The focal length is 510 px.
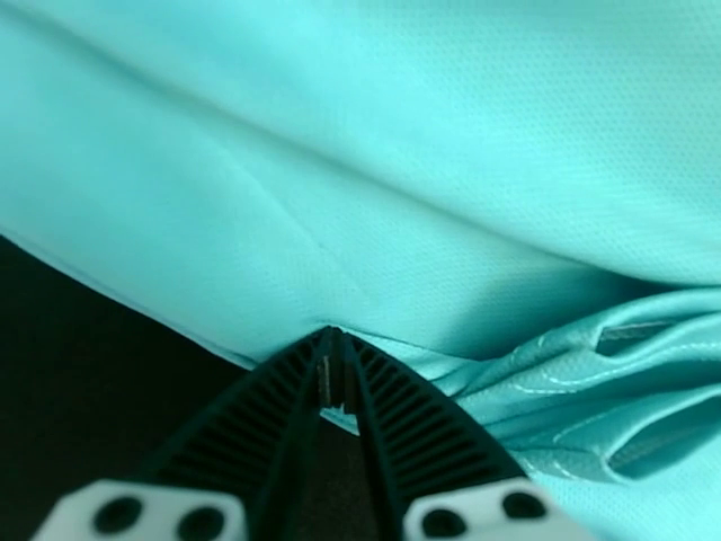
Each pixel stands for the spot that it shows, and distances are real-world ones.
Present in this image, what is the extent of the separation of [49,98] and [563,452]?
0.151 m

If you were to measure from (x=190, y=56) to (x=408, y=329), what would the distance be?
84mm

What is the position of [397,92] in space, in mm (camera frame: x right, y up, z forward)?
(9, 36, 108)

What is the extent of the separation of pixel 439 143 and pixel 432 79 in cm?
1.3

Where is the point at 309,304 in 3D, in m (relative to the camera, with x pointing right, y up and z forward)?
(-0.012, -0.011, 0.136)

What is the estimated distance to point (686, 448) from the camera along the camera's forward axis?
5.18 inches

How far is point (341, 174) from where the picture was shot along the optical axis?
121 mm

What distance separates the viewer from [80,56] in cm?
11.3

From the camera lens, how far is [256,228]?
5.05 inches

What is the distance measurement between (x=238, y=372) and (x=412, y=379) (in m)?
0.060

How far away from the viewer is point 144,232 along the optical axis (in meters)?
0.128

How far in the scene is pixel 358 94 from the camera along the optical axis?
4.27 inches

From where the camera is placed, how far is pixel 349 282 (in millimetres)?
133

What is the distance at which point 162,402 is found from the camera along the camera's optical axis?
156 millimetres

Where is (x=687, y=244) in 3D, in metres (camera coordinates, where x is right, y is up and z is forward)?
(0.076, 0.004, 0.117)

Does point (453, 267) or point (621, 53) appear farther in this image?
point (453, 267)

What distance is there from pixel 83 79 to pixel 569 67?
0.105m

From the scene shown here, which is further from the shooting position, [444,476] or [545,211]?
[545,211]

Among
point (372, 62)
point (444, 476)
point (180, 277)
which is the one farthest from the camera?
point (180, 277)

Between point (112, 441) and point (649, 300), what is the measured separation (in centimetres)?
15.9

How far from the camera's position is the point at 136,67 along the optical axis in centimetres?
11.2

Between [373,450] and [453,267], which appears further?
[453,267]

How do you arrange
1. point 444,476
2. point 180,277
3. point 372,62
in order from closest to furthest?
point 444,476, point 372,62, point 180,277
